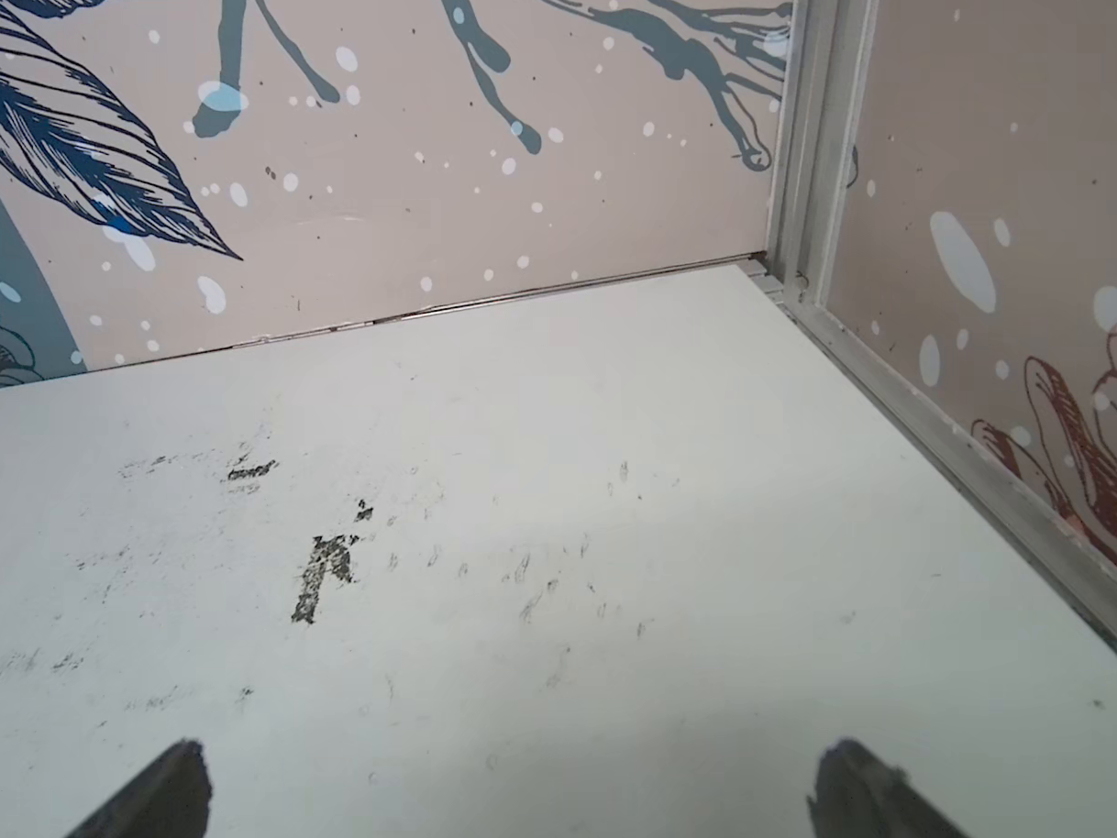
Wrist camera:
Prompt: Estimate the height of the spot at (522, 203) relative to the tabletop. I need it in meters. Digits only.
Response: 0.048

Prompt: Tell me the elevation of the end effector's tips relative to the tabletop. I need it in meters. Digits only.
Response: 0.107

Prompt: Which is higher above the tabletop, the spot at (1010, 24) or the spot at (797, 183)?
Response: spot at (1010, 24)

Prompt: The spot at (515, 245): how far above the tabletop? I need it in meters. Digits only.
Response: 0.020

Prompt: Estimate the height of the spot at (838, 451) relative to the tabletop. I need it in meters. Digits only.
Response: 0.000

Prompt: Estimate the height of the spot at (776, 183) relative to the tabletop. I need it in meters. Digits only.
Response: 0.037

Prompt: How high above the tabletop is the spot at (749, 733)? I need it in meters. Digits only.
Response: 0.000

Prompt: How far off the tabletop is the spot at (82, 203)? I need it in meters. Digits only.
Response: 0.094

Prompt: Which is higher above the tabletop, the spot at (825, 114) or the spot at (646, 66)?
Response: spot at (646, 66)

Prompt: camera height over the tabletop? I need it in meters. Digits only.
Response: 0.204

